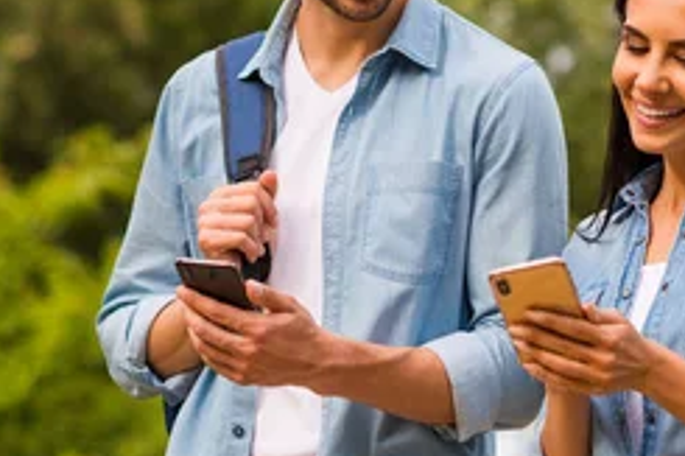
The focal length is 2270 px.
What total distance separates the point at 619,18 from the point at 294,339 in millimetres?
762

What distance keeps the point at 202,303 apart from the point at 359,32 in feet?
2.03

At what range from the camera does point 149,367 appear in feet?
10.9

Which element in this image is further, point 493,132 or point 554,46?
point 554,46

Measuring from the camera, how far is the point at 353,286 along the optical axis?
10.4ft

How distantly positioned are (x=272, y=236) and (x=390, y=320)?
22 centimetres

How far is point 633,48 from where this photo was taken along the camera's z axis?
322 centimetres

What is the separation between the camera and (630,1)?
3238 mm

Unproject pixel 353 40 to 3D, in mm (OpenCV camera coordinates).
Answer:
(17, -277, 3360)

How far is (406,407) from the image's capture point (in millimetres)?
3028

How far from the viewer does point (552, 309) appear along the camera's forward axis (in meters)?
2.78

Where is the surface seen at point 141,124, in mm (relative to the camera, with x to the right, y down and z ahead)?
(-2347, -1206, 26521)

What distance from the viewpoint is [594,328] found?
2.79m

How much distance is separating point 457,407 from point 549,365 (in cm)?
24

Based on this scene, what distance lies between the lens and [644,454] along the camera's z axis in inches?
124

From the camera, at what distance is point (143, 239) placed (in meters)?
3.48

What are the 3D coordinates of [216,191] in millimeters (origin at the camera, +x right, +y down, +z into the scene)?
(-170, -49, 3064)

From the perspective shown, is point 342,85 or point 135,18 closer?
point 342,85

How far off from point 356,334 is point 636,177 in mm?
537

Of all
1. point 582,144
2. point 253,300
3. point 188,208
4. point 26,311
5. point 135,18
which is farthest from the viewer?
point 135,18

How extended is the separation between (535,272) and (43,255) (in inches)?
448

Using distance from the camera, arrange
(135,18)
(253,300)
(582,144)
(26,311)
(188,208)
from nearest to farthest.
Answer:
(253,300)
(188,208)
(26,311)
(582,144)
(135,18)
